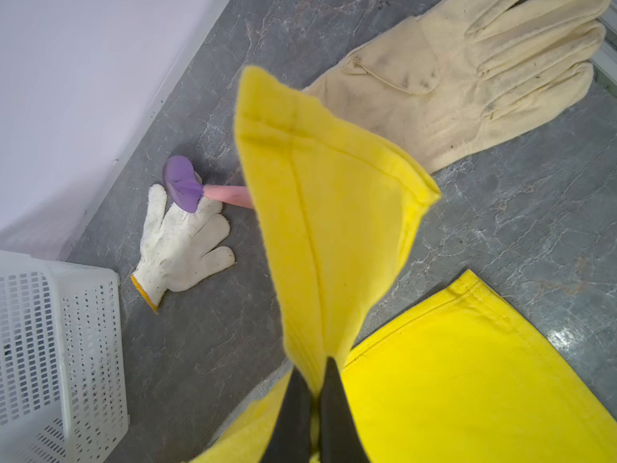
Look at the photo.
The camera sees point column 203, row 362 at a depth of 39.8 centimeters.
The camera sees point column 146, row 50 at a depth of 34.1 centimeters.
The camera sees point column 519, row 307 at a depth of 24.3 centimeters.
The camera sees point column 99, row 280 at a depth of 42.4 centimeters.
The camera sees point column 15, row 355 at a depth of 47.5 centimeters.
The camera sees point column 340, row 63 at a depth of 27.1 centimeters.
